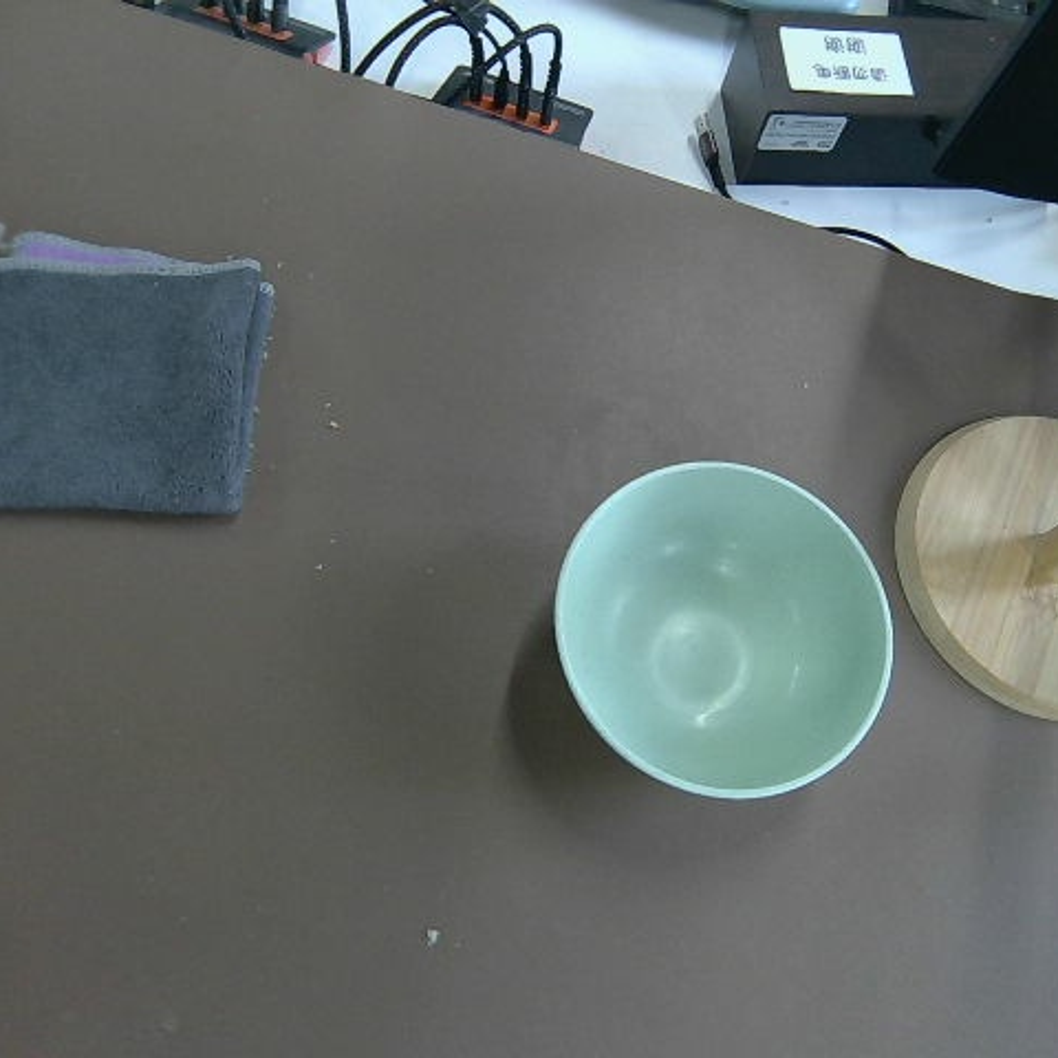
the pale green bowl z-depth ... 440 mm
the grey cloth at (106, 364) to the pale green bowl at (724, 640) straight line ... 295 mm
the pale green bowl est. width ... 132 mm
